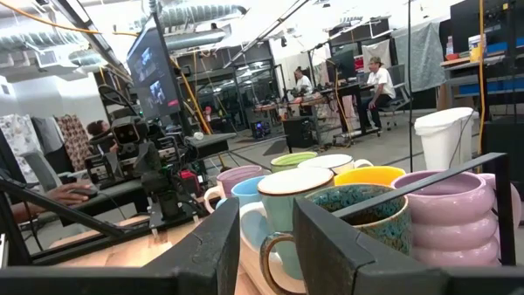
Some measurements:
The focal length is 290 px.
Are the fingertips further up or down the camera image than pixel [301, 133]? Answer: In the camera image, the fingertips appear further down.
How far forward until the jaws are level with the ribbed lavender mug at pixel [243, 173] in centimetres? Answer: It's 39.6 cm.
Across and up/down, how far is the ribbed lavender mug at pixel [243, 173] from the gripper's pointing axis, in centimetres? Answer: Shift 1.0 cm left and 15.7 cm down.
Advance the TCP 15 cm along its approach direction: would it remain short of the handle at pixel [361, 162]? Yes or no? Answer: yes
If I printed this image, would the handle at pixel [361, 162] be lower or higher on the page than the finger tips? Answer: In the image, the handle at pixel [361, 162] appears higher than the finger tips.
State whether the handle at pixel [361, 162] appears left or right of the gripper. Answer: Confirmed: right.
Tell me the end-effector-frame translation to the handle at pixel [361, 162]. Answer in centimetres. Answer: Move 17.2 cm right, 10.2 cm down and 30.9 cm forward.
